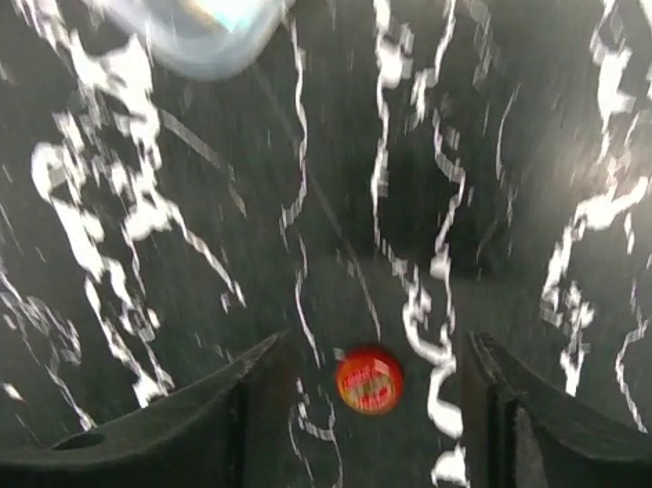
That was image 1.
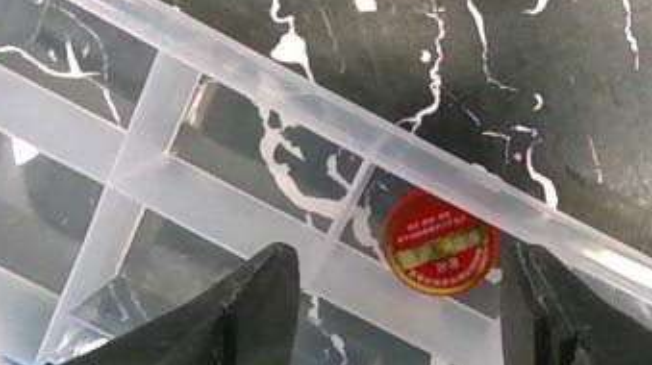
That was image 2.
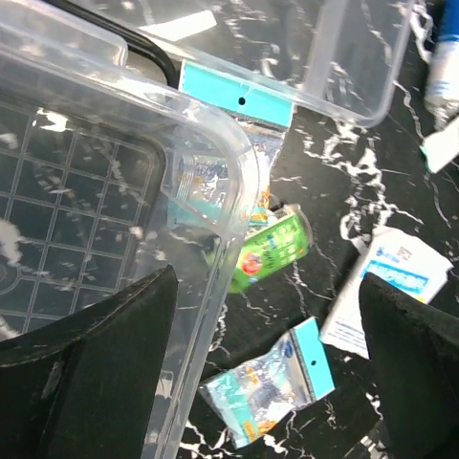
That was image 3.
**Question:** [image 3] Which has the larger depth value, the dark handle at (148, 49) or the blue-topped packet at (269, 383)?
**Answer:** the blue-topped packet

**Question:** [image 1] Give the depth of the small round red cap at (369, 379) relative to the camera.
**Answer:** approximately 21.2 cm

